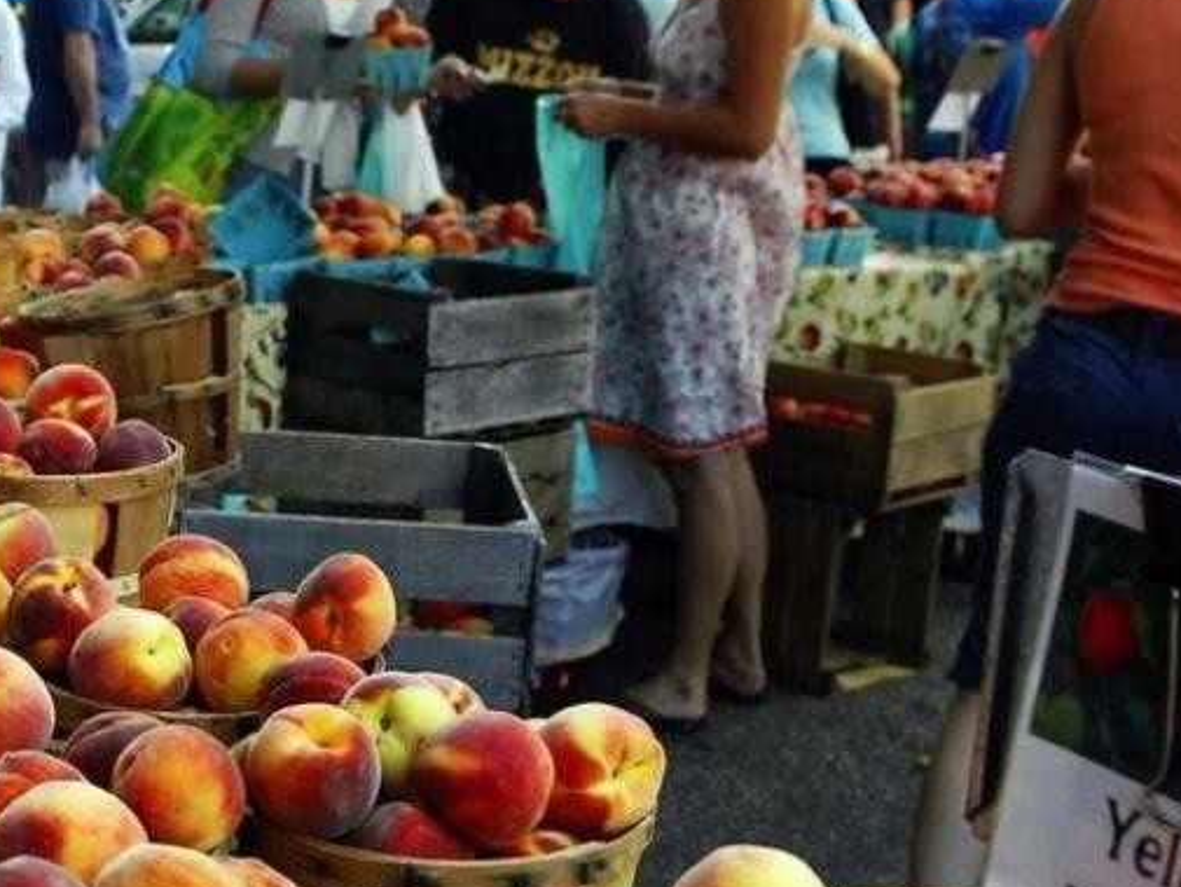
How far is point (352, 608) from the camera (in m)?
1.731
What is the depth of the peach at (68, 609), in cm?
171.3
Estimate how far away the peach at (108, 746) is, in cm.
147.6
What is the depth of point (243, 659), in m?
1.640
